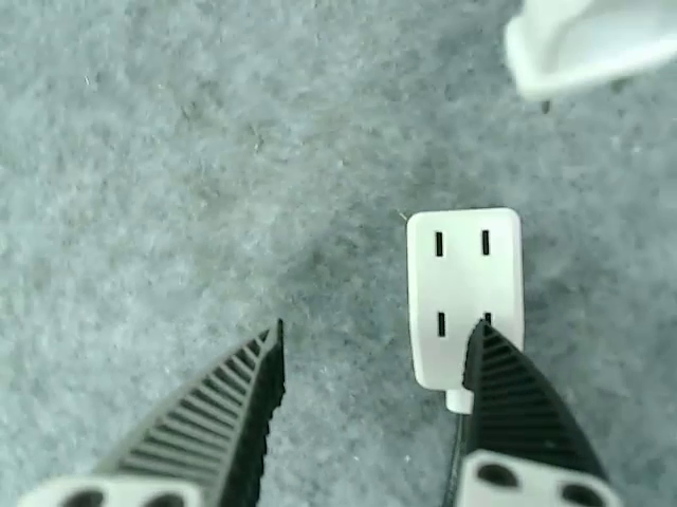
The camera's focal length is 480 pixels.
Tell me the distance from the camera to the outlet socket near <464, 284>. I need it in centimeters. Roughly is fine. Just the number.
13

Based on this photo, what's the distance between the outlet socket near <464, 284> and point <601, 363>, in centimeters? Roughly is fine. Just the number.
4

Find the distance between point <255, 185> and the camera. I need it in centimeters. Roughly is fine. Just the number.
15

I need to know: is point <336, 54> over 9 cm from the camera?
yep

